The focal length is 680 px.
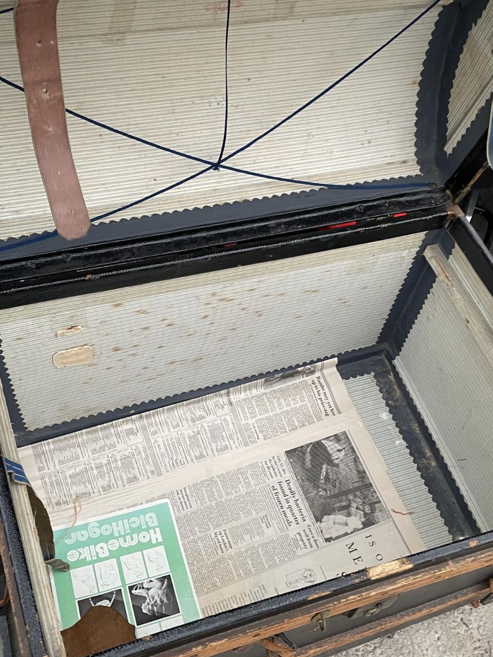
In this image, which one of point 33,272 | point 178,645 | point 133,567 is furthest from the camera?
point 133,567

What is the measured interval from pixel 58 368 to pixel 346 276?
0.55 meters

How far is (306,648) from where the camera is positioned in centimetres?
102

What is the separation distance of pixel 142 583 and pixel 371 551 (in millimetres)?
416

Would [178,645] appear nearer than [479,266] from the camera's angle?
Yes

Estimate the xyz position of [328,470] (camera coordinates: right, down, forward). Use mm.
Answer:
(162, 280, 1328)

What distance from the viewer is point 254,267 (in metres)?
1.19

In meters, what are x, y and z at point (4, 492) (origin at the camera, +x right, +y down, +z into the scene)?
(-0.30, 0.21, 0.87)

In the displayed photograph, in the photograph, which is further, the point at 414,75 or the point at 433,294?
the point at 433,294

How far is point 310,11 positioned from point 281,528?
87 cm

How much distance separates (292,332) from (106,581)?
580 mm

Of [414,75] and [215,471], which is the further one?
[215,471]

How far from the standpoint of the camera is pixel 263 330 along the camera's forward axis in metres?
1.34

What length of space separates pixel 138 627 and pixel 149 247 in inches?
24.9

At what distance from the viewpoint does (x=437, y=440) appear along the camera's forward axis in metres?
1.37

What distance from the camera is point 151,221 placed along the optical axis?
1055 mm

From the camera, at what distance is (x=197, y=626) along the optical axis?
2.59 feet

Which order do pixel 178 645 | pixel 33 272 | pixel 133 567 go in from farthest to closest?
pixel 133 567 > pixel 33 272 > pixel 178 645

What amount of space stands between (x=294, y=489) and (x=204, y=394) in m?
0.27

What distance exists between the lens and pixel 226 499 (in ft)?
4.19

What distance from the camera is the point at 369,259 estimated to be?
4.17 feet

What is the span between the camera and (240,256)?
114cm

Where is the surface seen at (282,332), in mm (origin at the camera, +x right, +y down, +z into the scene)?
(74, 9, 1370)
